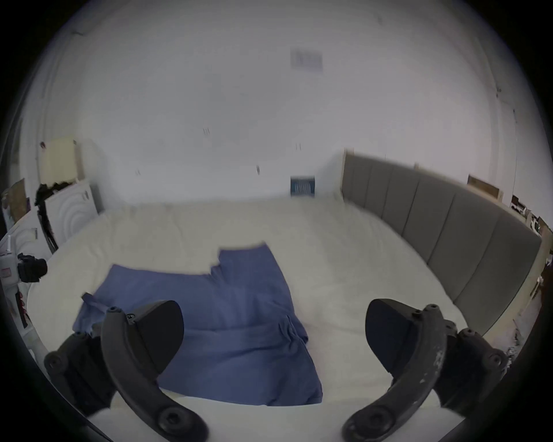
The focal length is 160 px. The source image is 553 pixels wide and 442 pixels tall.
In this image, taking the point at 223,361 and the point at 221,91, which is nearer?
the point at 223,361

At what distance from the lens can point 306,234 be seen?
0.627 metres

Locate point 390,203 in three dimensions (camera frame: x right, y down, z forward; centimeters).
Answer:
(47.2, -7.5, 57.4)

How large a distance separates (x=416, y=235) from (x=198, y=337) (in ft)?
2.282

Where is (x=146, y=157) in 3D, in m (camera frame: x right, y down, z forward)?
(-0.977, -0.480, 0.906)

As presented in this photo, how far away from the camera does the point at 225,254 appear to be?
515 millimetres

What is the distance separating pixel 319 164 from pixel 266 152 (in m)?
0.377

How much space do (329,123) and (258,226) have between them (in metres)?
0.846

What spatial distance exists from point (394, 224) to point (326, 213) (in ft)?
1.136

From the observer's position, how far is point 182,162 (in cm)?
97.0

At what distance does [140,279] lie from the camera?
0.374 metres

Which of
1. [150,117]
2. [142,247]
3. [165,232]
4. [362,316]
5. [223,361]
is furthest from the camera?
[150,117]

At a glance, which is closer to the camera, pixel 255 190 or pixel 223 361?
pixel 223 361

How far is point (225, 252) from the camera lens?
1.727 feet

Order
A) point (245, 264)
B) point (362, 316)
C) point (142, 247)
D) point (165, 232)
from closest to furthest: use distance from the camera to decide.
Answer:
point (362, 316)
point (245, 264)
point (142, 247)
point (165, 232)

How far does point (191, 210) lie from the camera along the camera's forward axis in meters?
0.877

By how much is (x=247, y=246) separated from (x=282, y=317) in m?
0.304

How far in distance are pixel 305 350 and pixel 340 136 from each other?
3.889 feet

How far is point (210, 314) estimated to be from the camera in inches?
12.63

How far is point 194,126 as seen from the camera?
87.7cm

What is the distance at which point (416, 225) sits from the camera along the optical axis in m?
0.431

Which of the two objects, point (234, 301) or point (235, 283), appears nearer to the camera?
point (234, 301)

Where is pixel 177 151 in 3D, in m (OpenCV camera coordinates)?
(-0.688, -0.487, 0.930)
